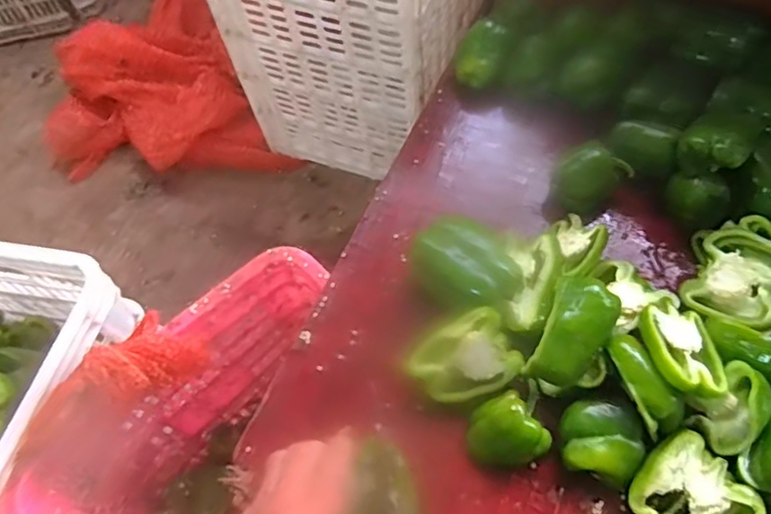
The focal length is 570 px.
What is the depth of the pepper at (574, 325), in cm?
51.3
